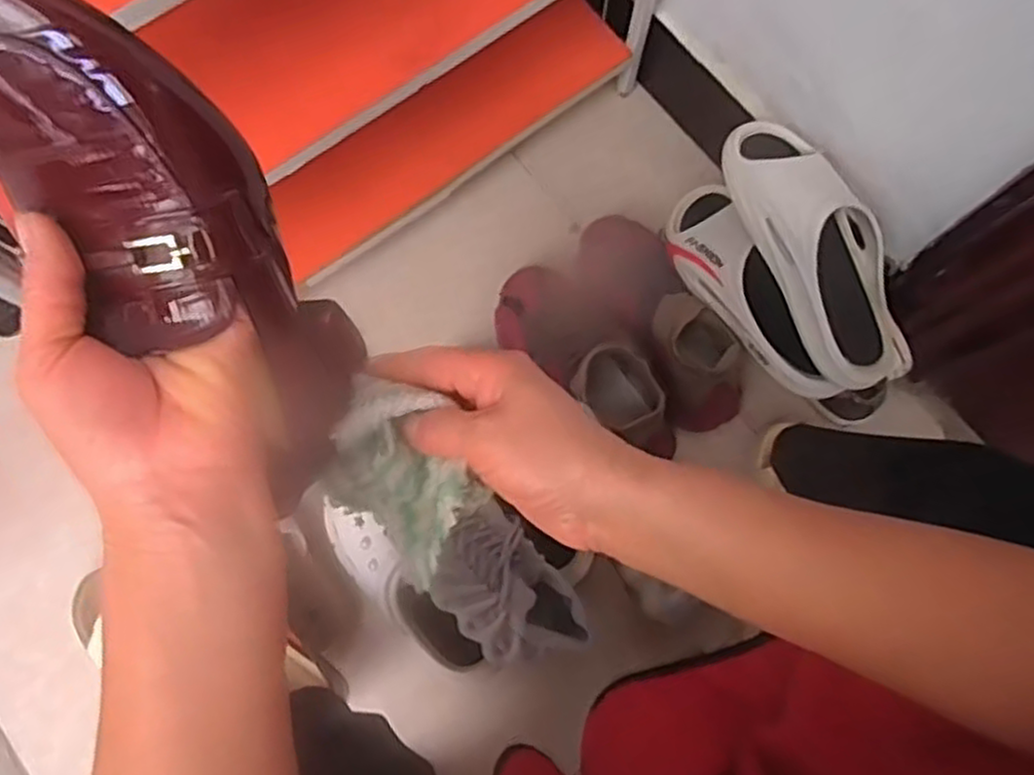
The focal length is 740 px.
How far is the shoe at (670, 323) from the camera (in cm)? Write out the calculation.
Opposite edges: (600, 217), (729, 421)
Physical size parallel to the image plane ~ 26.3 cm
Size in the image = sqrt((729 - 600)**2 + (421 - 217)**2) = 241 px
Distance from the camera = focal length * physical size / size in the image = 740 * 26.3 / 241 = 80.8 cm
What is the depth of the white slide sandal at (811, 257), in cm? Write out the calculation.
Opposite edges: (757, 120), (891, 380)
Physical size parallel to the image plane ~ 27.7 cm
Size in the image = sqrt((891 - 757)**2 + (380 - 120)**2) = 292 px
Distance from the camera = focal length * physical size / size in the image = 740 * 27.7 / 292 = 70.2 cm
